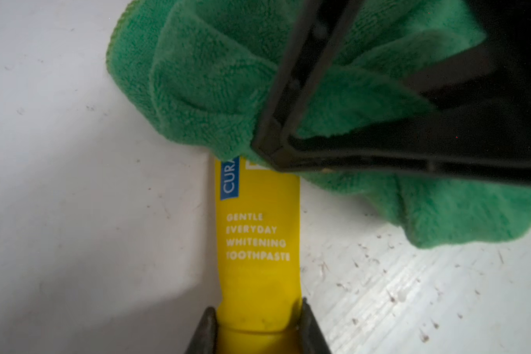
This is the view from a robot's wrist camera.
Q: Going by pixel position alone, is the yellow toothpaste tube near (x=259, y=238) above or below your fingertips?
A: Above
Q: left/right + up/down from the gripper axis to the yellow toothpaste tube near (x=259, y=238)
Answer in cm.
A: Right 0.3 centimeters; up 2.7 centimeters
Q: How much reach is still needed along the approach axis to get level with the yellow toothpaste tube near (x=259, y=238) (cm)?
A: Approximately 0.8 centimeters
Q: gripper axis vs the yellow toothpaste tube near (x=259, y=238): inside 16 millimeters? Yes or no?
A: No
